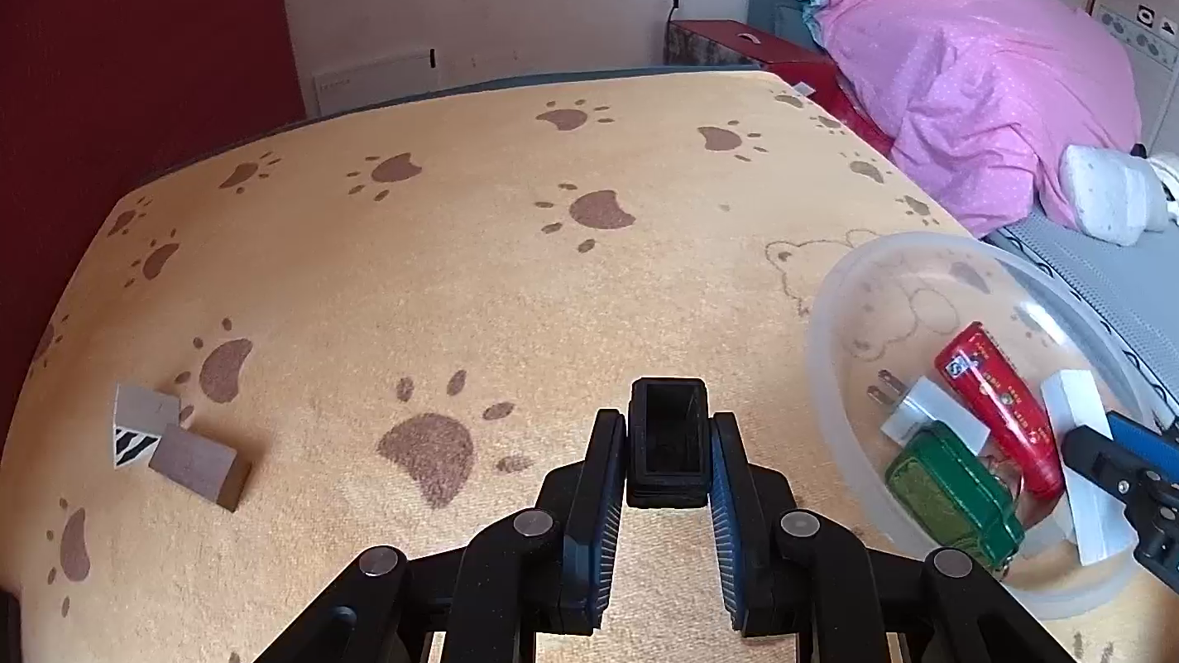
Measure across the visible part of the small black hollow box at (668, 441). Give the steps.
True size ~ 3.1 cm
Endpoints: (668, 377), (668, 508)
Size in the image = 508 - 377 = 131 px
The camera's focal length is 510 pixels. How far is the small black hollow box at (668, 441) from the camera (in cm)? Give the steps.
Distance from the camera = focal length * true size / size in the image = 510 * 3.1 / 131 = 12.1 cm
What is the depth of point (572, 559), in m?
0.072
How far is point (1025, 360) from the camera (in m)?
0.253
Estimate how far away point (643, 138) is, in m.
0.387
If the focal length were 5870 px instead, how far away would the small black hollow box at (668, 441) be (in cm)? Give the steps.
Distance from the camera = focal length * true size / size in the image = 5870 * 3.1 / 131 = 138.9 cm
